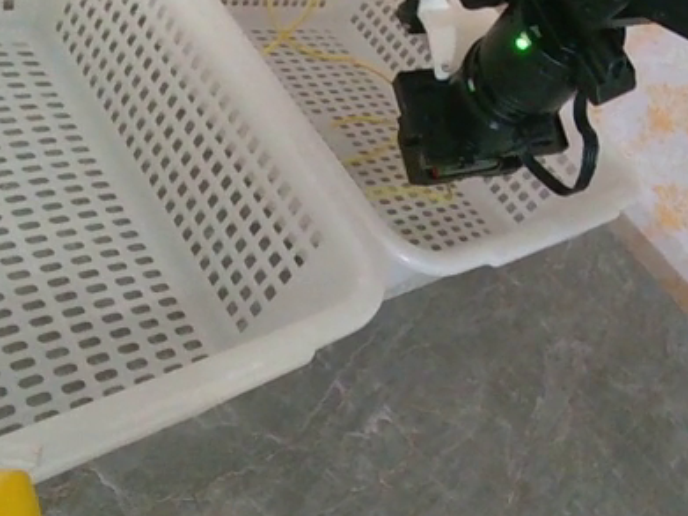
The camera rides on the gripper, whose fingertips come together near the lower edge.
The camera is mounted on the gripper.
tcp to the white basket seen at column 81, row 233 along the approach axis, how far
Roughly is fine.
27 cm.
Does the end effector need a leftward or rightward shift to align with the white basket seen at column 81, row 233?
Left.
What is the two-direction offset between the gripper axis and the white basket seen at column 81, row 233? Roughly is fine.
Left by 16 cm, down by 8 cm.
